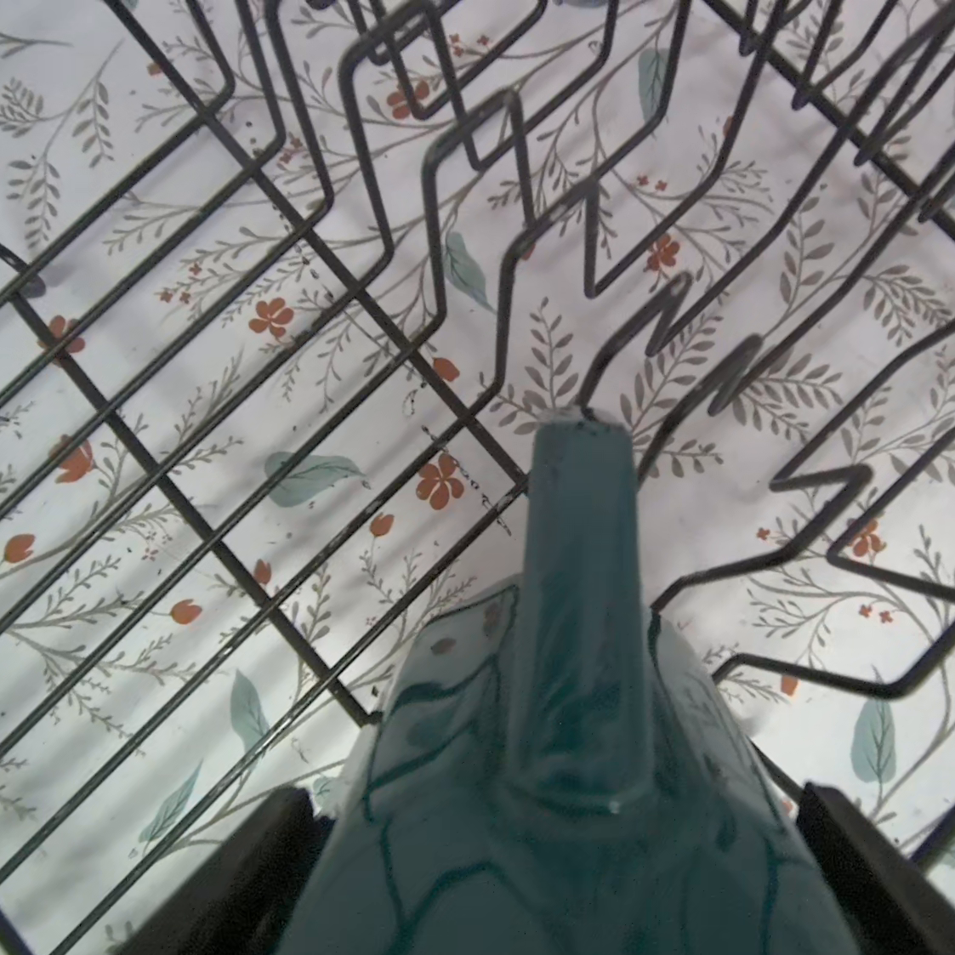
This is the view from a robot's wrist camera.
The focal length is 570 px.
Q: The dish rack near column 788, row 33, left or right of the fingertips, and how much? Reply in plain English.
A: Estimate: 0.088 meters to the right.
Q: how far ahead along the gripper direction is the dish rack
Reply in plain English.
A: Around 0.197 meters to go.
